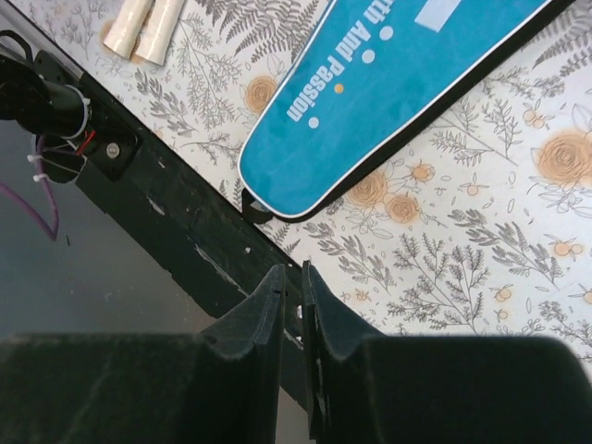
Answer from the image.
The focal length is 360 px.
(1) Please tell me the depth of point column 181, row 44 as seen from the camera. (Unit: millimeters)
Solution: 410 mm
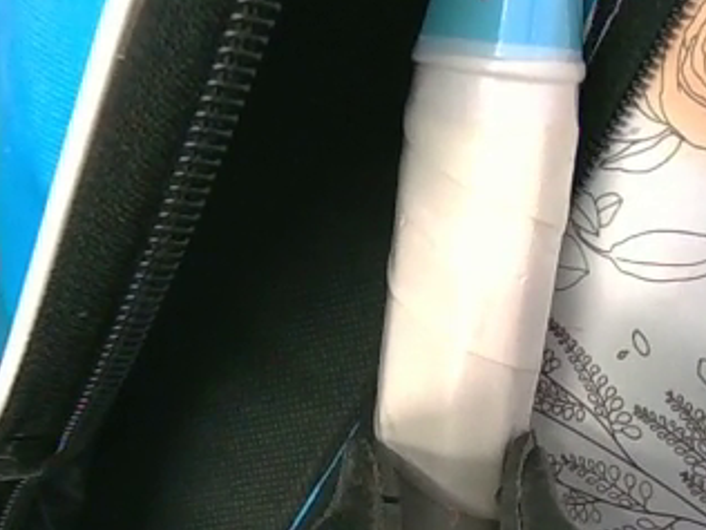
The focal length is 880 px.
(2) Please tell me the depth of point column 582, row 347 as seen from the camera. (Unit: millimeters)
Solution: 148 mm
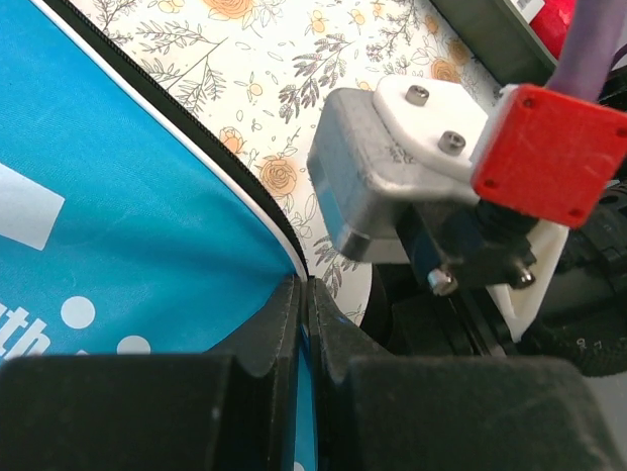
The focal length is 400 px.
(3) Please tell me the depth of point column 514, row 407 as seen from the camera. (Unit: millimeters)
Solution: 31 mm
